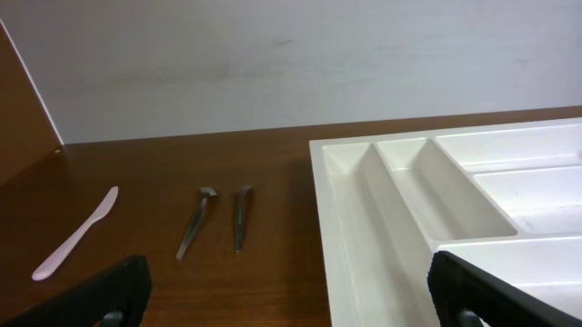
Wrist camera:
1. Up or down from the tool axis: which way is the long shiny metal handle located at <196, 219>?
down
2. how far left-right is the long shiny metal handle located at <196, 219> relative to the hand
left by 12.5 centimetres
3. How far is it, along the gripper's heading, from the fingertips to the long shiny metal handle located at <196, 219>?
around 24.4 centimetres
